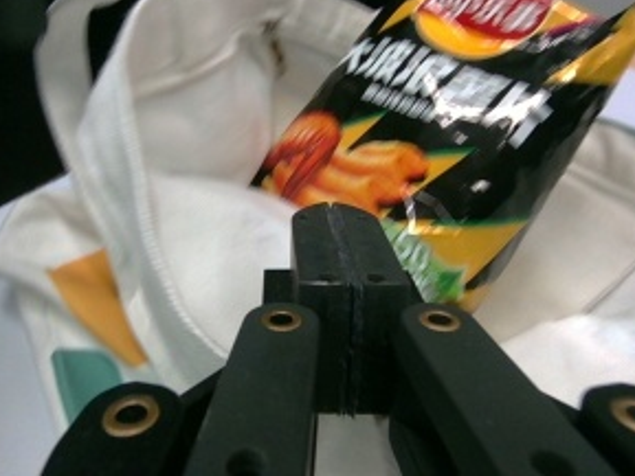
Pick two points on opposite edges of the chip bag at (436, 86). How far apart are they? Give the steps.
Real size ≈ 10.9 cm
Edges: (361, 35), (562, 173)
Size in pixels = √((562 - 361)² + (173 - 35)²) = 244 px
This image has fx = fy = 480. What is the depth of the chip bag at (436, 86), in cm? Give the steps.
Depth = focal length × real size / size in pixels = 480 × 10.9 / 244 = 21.4 cm
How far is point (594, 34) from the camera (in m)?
0.191
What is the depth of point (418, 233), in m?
0.199
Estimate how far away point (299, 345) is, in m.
0.065
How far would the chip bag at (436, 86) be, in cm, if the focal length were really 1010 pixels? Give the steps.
Depth = focal length × real size / size in pixels = 1010 × 10.9 / 244 = 45.1 cm
